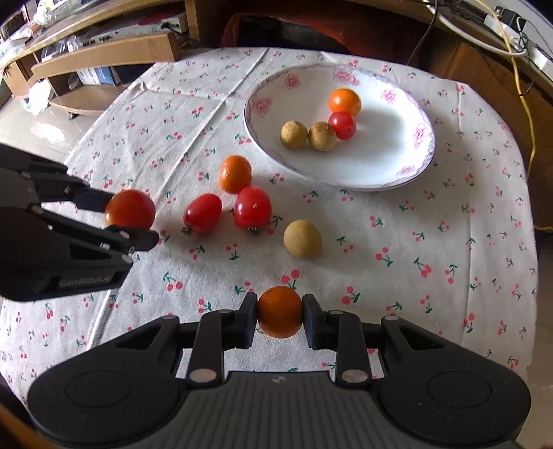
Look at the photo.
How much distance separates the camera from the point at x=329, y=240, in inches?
Around 8.0 inches.

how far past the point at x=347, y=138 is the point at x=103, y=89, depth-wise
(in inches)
Around 12.3 inches.

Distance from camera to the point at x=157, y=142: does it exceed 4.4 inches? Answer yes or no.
Yes.

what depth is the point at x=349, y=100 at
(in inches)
Around 8.7 inches.

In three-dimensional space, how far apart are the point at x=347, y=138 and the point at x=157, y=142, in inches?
Around 8.0 inches.

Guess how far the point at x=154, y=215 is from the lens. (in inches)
Around 7.4 inches.

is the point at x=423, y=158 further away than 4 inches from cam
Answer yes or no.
Yes.

